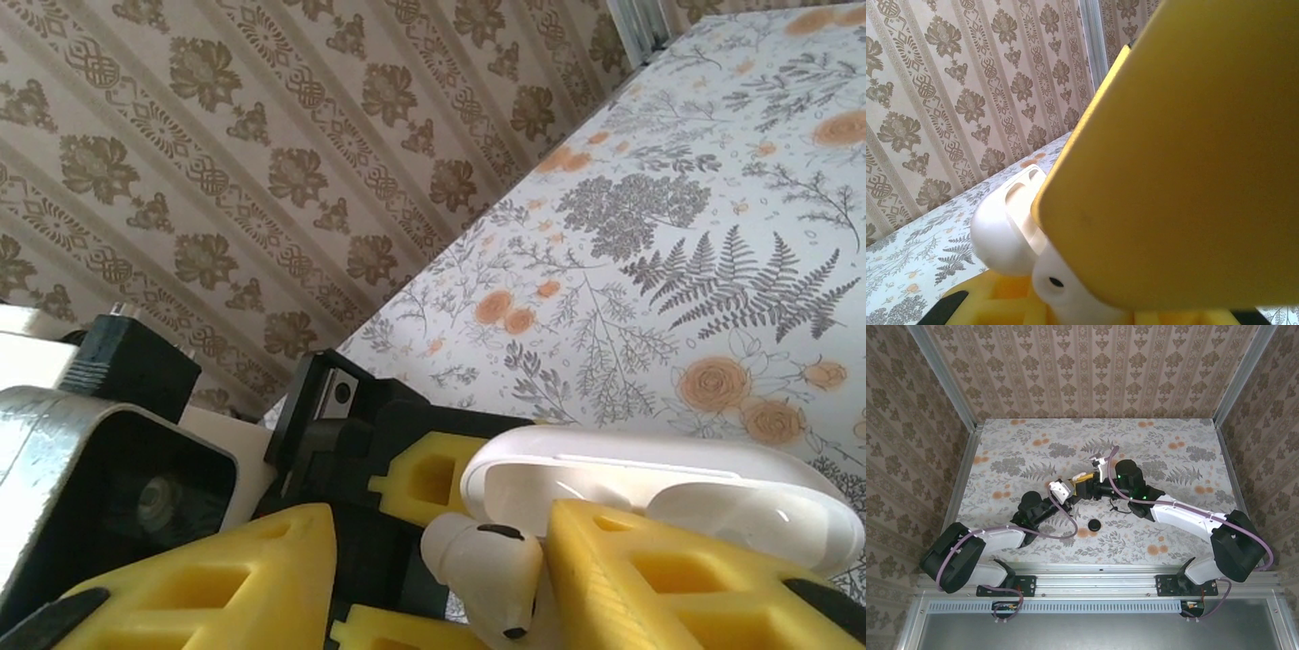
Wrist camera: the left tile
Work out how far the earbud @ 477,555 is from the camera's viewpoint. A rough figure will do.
9cm.
